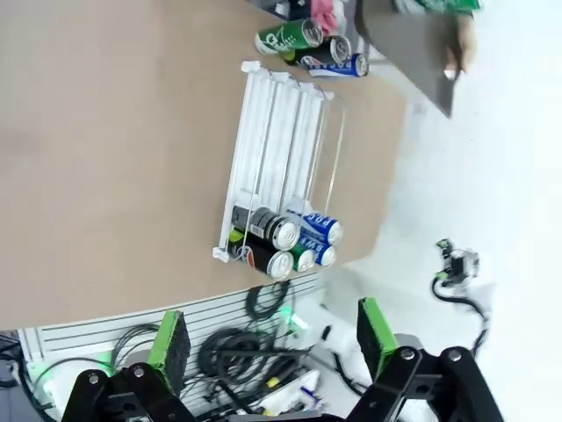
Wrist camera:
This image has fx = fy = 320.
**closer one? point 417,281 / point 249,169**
point 249,169

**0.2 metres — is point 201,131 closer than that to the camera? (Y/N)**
N

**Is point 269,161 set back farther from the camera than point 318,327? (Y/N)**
N

